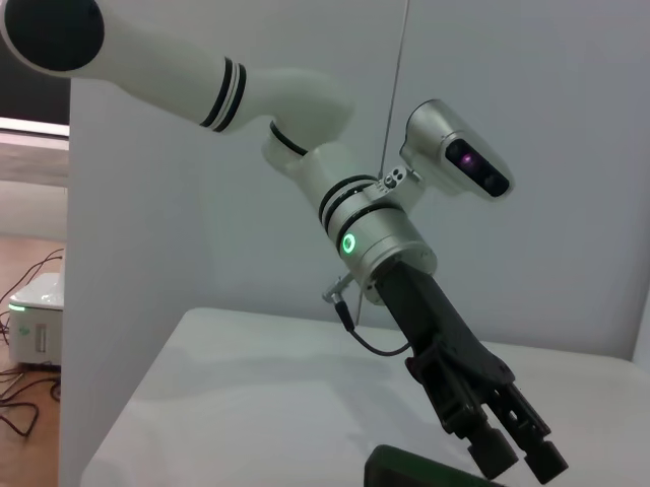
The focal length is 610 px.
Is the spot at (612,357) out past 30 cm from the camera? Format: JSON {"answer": true}
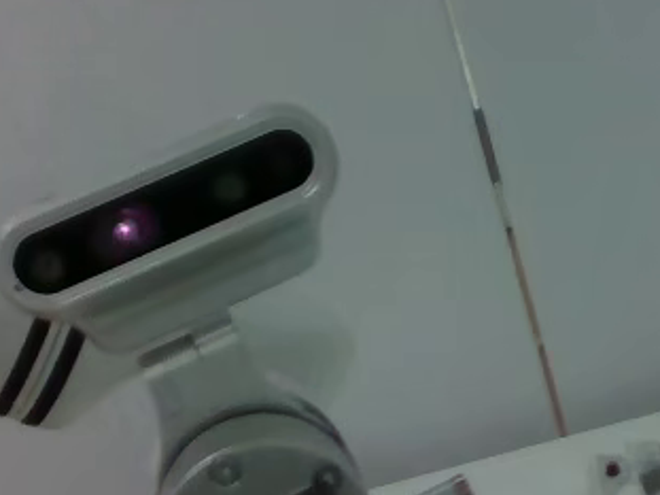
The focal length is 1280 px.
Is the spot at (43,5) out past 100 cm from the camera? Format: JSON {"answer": false}
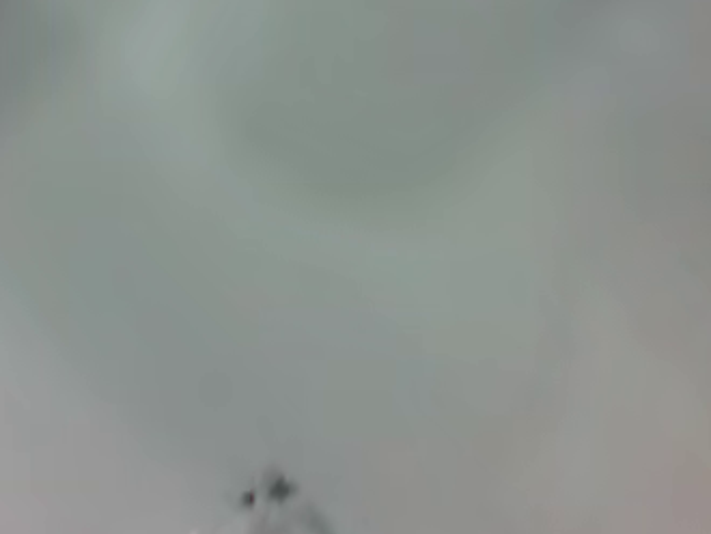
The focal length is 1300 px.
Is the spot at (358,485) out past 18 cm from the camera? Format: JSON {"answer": true}
